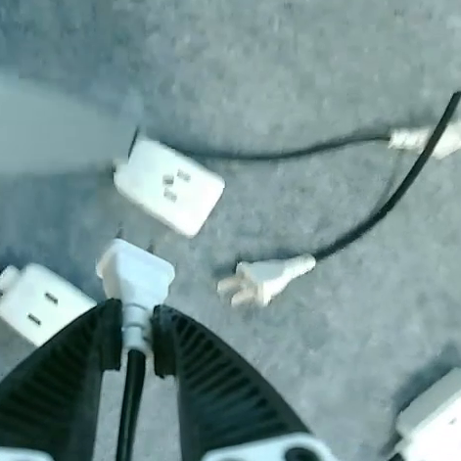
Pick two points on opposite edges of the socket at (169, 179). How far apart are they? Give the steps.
Physical span ≈ 3.3 cm
Edges: (148, 214), (184, 156)
Apparent span = sqrt((184 - 148)^2 + (214 - 156)^2) = 68 px
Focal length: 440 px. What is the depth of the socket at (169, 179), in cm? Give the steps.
Depth = focal length * physical span / apparent span = 440 * 3.3 / 68 = 21.4 cm
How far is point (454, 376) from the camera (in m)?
0.231
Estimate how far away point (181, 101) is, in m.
0.241
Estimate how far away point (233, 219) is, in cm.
23.7
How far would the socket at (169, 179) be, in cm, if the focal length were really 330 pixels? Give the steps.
Depth = focal length * physical span / apparent span = 330 * 3.3 / 68 = 16.0 cm
